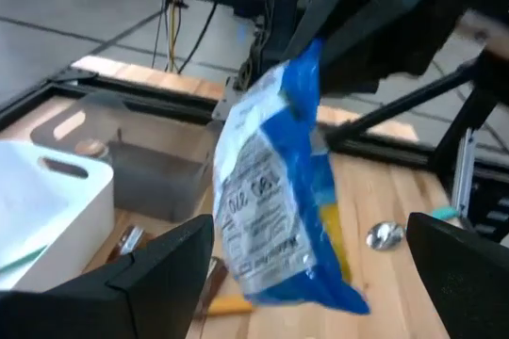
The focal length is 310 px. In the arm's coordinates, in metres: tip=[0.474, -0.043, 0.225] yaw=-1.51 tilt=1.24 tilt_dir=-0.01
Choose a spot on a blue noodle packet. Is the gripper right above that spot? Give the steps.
Blue noodle packet: at (272, 173)
Going straight down, the gripper lands at: (312, 225)
Offset right in the image ≈ -0.017 m
Offset up in the image ≈ 0.008 m
Image right, in the arm's axes = (cos(yaw), sin(yaw)) = (cos(-1.51), sin(-1.51)) = (0.061, -0.998)
Image up, in the arm's axes = (-sin(yaw), cos(yaw)) = (0.998, 0.061)
Move = offset right × image right + offset up × image up = -0.017 × (0.061, -0.998) + 0.008 × (0.998, 0.061) = (0.007, 0.017) m
Target = tip + move = (0.474, -0.043) + (0.007, 0.017) = (0.481, -0.026) m
Distance to move = √(0.007² + 0.017²) = 0.018 m
Lined up (within 0.02 m)? 0.018 < 0.02, so yes
